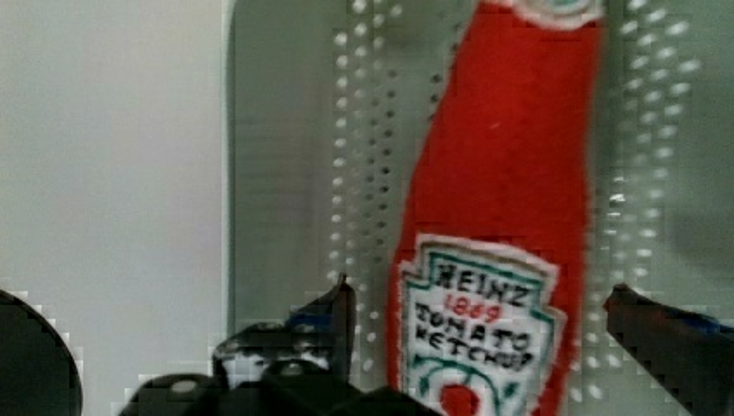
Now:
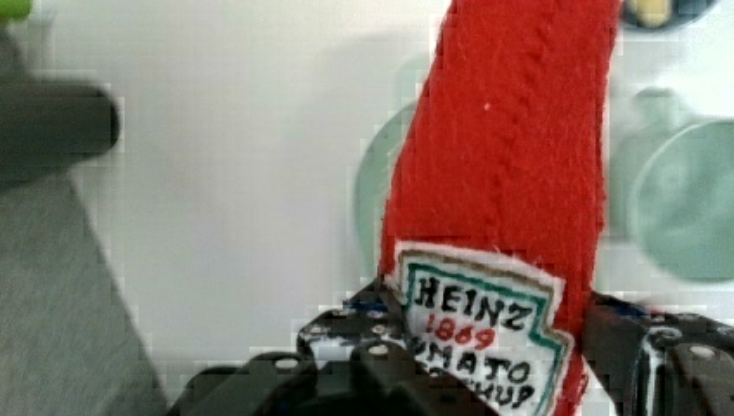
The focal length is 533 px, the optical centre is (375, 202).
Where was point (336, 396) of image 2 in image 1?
on the gripper
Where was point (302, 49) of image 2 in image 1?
out of view
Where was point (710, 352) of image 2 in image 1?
on the gripper
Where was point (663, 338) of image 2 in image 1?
on the gripper
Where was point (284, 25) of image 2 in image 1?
out of view
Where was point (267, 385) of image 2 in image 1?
on the gripper
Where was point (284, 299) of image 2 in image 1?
out of view
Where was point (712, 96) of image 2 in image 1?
out of view
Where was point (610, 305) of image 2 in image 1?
on the gripper
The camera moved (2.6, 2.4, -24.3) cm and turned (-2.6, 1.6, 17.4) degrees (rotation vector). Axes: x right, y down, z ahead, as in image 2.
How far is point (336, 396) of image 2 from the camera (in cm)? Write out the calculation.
Same point in image 1: it moves with the camera, so can't triangulate
Estimated depth ~ 10.3 cm
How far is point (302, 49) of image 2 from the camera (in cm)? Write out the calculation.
Same point in image 1: out of view, so can't triangulate
Estimated depth ~ 43.8 cm
